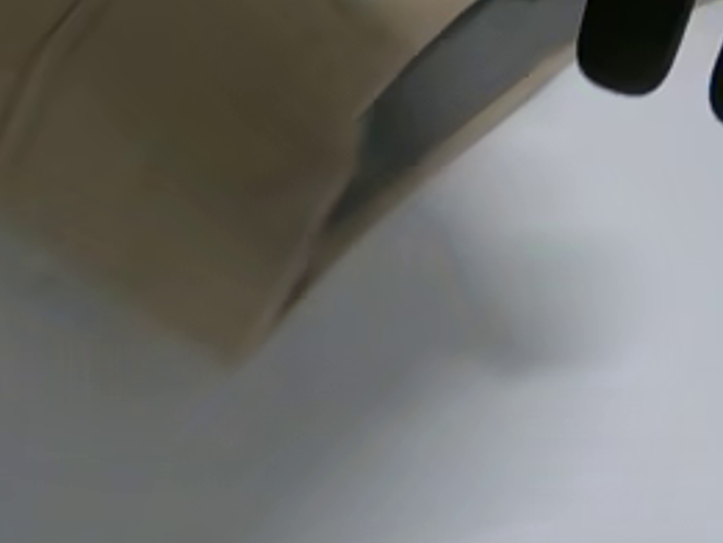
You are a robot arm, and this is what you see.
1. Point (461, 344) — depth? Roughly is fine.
~19 cm
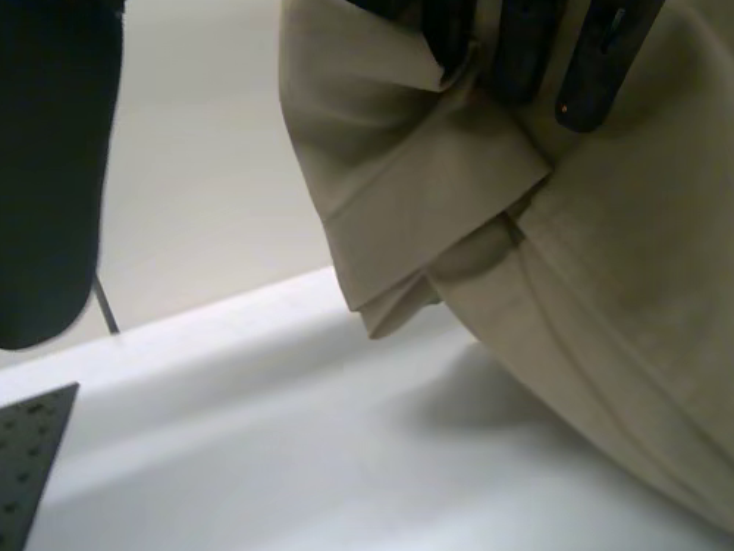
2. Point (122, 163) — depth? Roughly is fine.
~49 cm
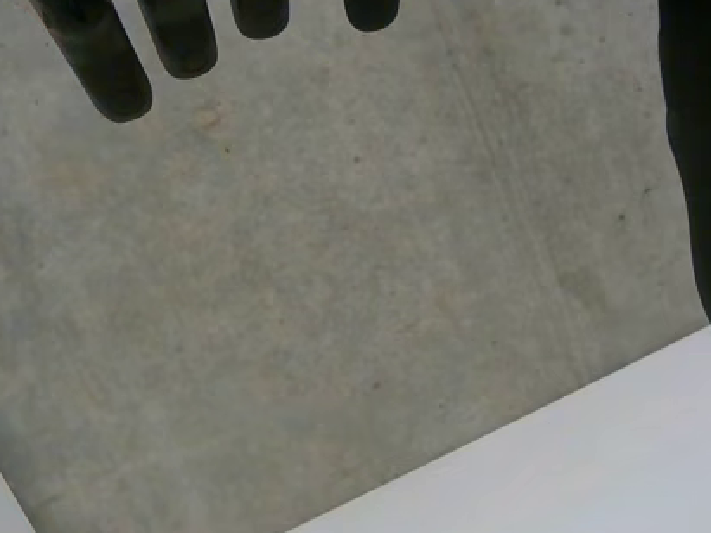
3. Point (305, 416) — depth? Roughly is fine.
~69 cm
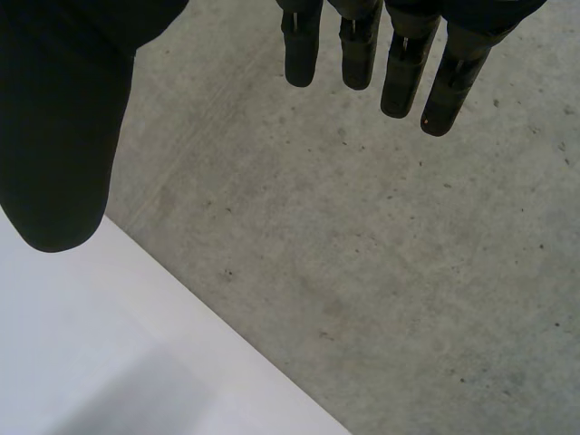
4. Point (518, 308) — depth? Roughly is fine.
~58 cm
